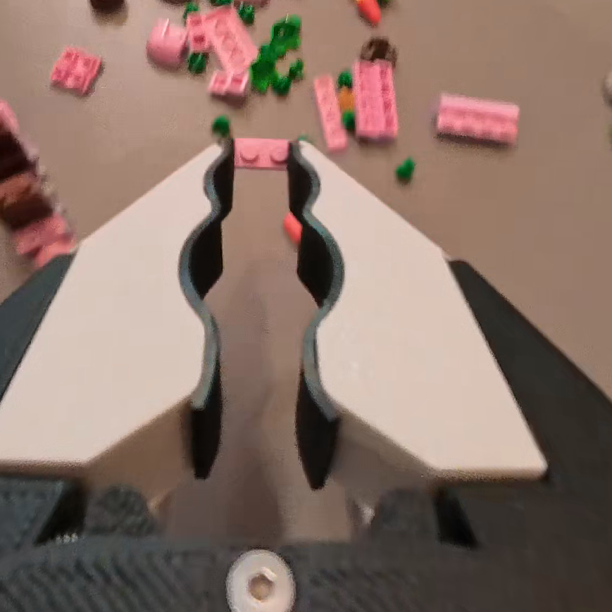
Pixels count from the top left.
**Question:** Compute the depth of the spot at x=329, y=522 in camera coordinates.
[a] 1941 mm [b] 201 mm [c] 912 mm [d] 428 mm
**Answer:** b

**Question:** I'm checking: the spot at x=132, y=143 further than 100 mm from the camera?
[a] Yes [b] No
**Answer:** a

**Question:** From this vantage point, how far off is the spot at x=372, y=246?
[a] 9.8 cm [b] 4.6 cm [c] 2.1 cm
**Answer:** a

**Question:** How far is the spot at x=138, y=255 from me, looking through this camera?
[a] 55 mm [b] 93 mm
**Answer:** b

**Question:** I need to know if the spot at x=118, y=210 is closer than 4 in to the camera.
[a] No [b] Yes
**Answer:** a

